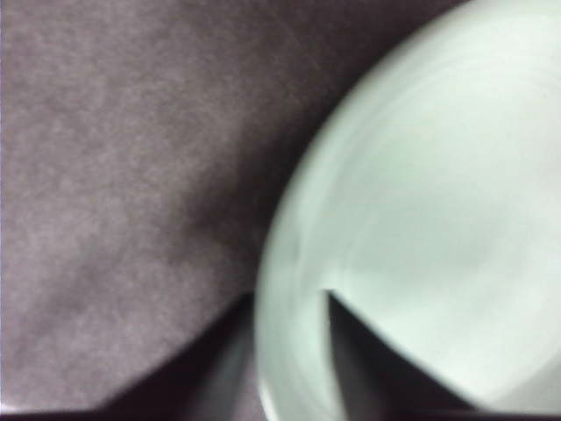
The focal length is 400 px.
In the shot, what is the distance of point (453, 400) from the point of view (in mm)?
71

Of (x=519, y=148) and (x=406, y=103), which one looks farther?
(x=519, y=148)

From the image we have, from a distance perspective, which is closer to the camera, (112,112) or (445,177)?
(112,112)

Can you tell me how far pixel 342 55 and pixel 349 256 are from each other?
6.1 cm

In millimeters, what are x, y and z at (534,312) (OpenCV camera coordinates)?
(102, 43, 165)

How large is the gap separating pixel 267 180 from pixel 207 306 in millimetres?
46

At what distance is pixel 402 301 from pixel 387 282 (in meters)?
0.011

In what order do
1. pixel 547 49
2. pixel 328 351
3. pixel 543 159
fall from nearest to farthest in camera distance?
pixel 328 351
pixel 547 49
pixel 543 159

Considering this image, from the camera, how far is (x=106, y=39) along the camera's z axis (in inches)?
4.02

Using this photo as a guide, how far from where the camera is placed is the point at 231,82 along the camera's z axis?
0.373ft

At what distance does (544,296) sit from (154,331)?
15.5 centimetres

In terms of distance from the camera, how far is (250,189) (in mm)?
123

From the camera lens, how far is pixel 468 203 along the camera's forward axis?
142 mm

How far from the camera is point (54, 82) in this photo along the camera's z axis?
0.101 metres

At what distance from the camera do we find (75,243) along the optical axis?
0.114 m

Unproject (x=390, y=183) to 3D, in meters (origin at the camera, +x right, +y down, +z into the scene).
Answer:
(0.032, -0.008, 0.123)

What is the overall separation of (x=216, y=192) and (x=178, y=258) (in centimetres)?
2.4

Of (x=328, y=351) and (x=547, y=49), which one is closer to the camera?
(x=328, y=351)

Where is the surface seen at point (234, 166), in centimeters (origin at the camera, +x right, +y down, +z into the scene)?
(-1.6, -1.3, 12.0)

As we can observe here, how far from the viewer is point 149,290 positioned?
12.4 cm

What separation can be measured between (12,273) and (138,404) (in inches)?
2.69

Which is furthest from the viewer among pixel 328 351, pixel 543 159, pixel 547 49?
pixel 543 159

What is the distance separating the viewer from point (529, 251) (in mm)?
159
